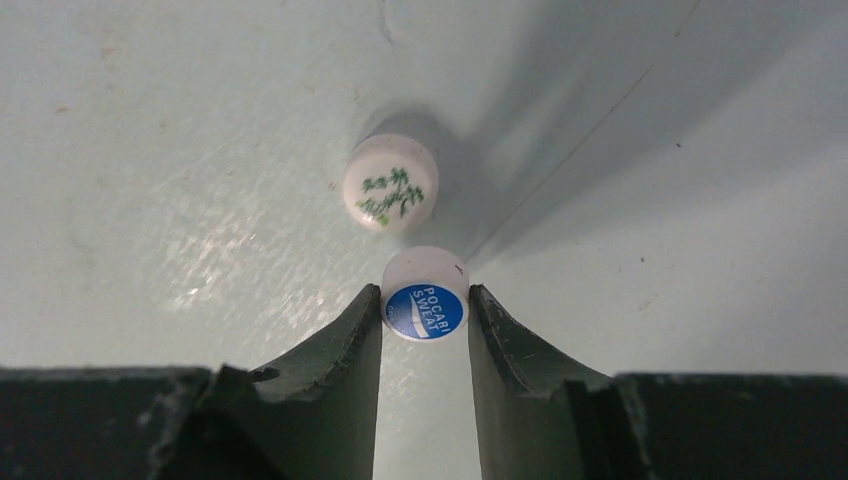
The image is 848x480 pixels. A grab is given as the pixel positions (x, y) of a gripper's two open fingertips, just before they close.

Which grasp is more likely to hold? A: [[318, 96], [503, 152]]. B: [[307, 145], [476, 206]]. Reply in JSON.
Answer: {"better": "B", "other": "slips"}

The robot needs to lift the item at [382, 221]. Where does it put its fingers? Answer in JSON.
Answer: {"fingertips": [[312, 159], [469, 203]]}

